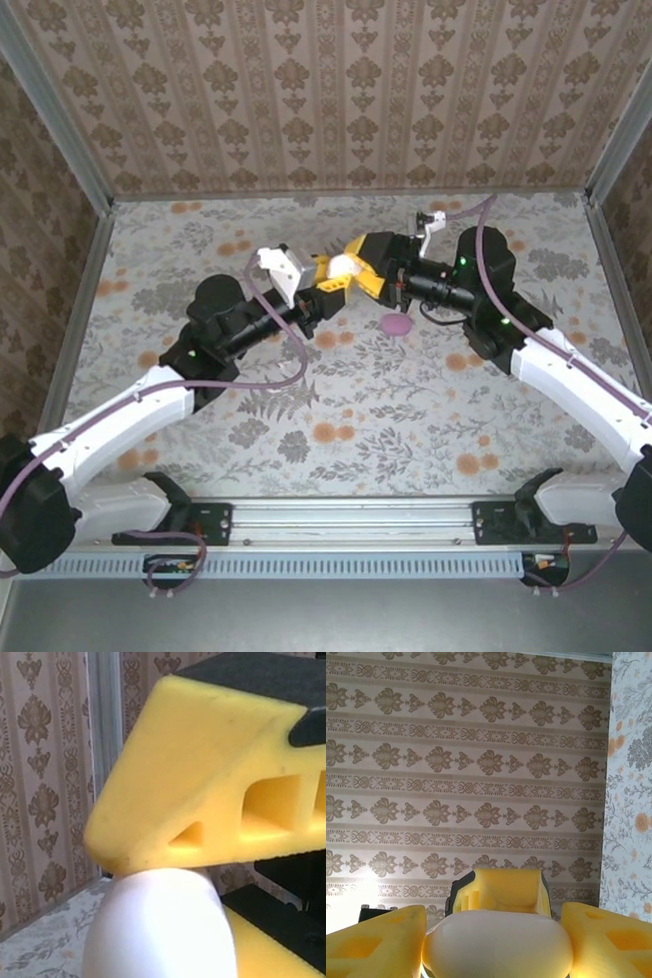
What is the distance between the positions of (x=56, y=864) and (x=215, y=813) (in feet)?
2.521

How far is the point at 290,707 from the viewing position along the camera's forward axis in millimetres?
70

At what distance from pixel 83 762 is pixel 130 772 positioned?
0.765 meters

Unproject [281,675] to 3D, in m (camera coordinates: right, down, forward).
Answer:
(0.021, -0.024, 0.086)

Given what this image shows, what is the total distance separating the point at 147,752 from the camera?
8.3 centimetres

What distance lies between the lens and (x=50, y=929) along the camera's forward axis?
2.324 feet

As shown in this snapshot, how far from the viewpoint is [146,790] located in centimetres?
7.9

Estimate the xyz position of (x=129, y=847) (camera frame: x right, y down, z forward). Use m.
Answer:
(-0.005, 0.005, 0.075)

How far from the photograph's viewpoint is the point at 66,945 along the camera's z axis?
67.0cm

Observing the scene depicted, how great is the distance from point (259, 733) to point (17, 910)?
0.743m

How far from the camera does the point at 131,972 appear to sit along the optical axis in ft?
0.182

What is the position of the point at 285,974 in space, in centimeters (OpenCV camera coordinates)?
(3.2, 4.2, 12.3)

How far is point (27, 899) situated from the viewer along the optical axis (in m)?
0.766

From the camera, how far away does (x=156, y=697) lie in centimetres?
8.9

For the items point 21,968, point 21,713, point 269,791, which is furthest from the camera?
point 21,713

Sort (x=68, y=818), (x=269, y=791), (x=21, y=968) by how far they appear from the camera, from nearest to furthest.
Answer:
(x=269, y=791) → (x=21, y=968) → (x=68, y=818)

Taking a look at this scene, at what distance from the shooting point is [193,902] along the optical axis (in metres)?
0.062

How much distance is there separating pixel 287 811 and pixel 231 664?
33 millimetres

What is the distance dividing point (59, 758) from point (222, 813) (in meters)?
0.733

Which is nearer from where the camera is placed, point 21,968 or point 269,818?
point 269,818

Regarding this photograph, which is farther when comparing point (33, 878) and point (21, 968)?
point (33, 878)

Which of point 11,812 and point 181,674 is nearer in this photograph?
point 181,674
